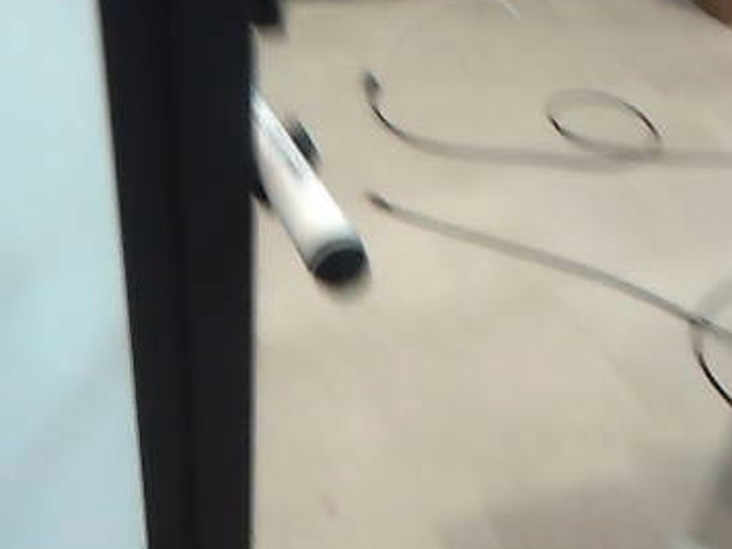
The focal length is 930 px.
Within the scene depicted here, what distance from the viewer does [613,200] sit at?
1806 mm

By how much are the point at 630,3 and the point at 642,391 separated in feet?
5.175

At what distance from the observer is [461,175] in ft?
6.002

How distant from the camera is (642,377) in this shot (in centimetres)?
141.4

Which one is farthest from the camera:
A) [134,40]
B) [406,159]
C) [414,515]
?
[406,159]

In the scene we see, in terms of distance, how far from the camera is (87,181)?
10.20 inches

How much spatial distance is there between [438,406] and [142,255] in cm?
109.1

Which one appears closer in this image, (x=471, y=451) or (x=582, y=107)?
(x=471, y=451)

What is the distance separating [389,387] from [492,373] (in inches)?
6.32

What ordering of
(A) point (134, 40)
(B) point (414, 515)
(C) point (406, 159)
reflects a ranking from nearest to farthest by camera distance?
1. (A) point (134, 40)
2. (B) point (414, 515)
3. (C) point (406, 159)

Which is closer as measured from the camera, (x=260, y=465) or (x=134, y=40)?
(x=134, y=40)

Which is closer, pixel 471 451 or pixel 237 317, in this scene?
pixel 237 317

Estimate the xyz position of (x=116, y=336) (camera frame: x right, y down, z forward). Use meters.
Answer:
(-0.077, 0.019, 0.294)

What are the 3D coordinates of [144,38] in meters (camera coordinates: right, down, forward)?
(-0.055, -0.059, 0.232)

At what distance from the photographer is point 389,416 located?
1.313 metres

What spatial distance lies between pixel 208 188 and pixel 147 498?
13.4 cm

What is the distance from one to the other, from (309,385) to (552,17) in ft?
5.020

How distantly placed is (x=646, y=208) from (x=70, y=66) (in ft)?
5.483

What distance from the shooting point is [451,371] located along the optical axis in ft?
4.575

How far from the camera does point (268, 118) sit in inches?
11.23

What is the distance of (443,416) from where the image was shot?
1321mm

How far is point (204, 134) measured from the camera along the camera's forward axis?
247mm

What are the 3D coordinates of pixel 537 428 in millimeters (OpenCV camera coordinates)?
(241, 216, 1317)
